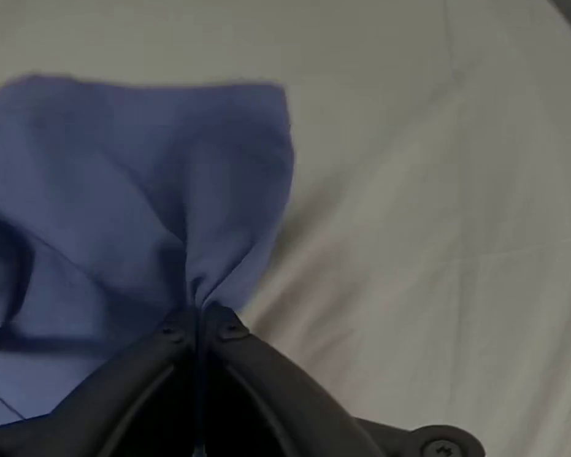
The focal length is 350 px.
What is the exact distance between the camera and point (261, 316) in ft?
0.453

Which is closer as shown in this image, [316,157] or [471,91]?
[316,157]

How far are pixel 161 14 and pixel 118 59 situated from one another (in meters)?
0.047

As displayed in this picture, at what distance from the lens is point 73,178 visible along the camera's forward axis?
0.390ft

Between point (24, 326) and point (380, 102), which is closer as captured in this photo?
point (24, 326)

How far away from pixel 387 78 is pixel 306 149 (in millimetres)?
90

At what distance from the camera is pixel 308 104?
18.0 cm

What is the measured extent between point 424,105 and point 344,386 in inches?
6.80

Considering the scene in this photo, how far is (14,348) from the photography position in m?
0.097

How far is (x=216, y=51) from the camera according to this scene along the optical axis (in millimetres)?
173

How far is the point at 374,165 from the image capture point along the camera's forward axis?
0.180 metres

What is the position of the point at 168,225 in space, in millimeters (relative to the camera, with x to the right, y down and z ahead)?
(-45, -1, 130)

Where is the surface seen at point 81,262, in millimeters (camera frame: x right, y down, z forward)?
(-74, 15, 114)

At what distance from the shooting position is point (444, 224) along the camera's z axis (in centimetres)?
18.4

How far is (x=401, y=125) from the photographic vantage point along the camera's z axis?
198 millimetres

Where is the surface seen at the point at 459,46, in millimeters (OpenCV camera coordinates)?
(165, -150, 263)

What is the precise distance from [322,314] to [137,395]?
0.092m

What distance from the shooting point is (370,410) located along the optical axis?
0.462ft

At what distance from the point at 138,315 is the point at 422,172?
0.162 metres

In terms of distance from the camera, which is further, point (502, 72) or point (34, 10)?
point (502, 72)

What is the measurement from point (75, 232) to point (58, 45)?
113mm

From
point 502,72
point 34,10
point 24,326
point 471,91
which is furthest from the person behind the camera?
point 502,72

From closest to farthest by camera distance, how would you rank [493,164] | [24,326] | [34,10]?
[24,326]
[34,10]
[493,164]
